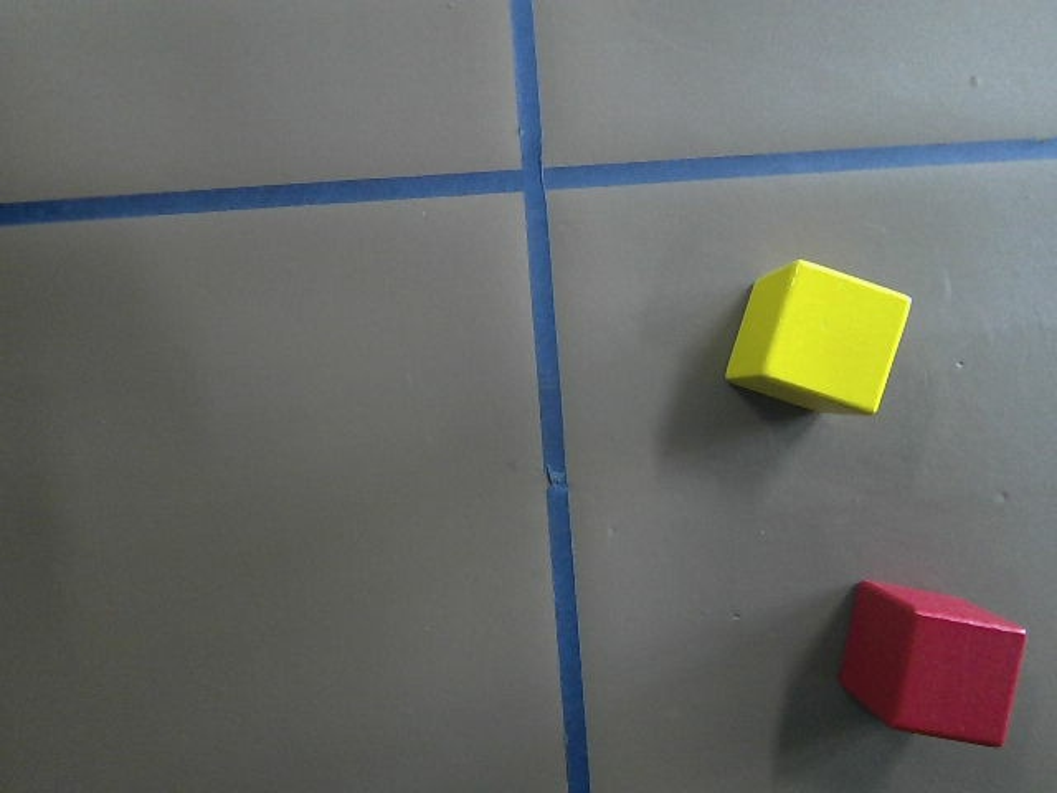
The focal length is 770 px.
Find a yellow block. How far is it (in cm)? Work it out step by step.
Location: (820, 334)
Endpoints: (745, 315), (892, 361)
Apparent span = sqrt((892 - 745)^2 + (361 - 315)^2) = 154 px
Physical span: about 6.2 cm
Depth = focal length * physical span / apparent span = 770 * 6.2 / 154 = 31.0 cm
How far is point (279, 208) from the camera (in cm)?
33.7
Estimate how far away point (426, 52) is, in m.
0.339
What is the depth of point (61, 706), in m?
0.335
